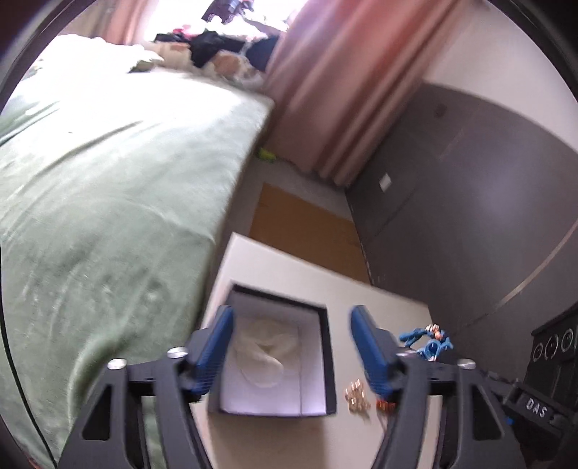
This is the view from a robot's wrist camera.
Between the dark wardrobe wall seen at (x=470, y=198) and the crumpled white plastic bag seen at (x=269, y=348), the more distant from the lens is the dark wardrobe wall.
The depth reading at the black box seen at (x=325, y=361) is 188 mm.
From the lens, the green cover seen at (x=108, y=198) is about 232 mm away.
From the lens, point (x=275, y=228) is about 1054 mm away.
